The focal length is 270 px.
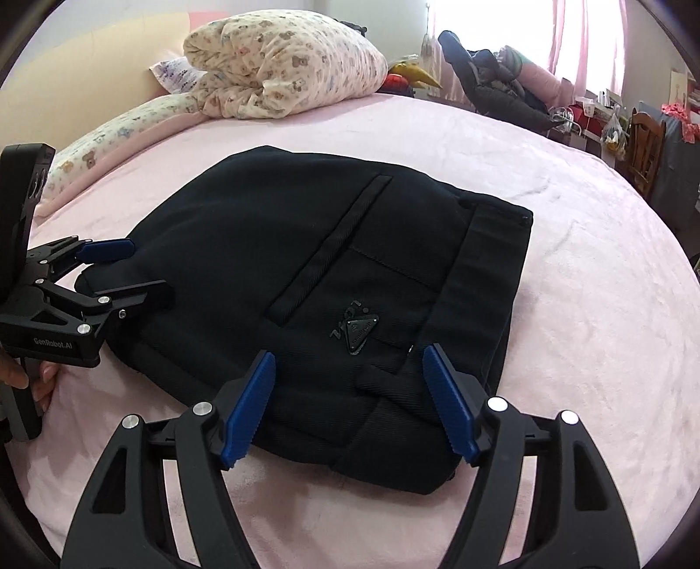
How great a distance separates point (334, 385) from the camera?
0.115 m

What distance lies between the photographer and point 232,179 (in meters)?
0.208

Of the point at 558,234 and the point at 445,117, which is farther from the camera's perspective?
the point at 445,117

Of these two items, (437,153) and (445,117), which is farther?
(445,117)

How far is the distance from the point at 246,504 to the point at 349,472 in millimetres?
54

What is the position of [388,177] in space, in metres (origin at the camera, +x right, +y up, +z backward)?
(0.028, 0.079, -0.184)

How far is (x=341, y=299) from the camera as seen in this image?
0.458ft

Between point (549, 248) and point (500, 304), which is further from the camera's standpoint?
point (549, 248)

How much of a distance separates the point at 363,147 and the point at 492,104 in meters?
1.222

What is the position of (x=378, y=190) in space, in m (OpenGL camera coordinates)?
(0.020, 0.064, -0.175)

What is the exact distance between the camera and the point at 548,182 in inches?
15.32

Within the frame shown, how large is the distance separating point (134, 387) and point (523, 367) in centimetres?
24.8

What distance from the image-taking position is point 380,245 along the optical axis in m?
0.155

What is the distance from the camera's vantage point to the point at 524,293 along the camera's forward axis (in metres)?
0.191

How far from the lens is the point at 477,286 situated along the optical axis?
138mm

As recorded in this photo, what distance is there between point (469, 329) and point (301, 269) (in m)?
0.095

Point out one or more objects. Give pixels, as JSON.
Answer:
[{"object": "pillow", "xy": [109, 140]}]

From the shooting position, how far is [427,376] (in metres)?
0.104
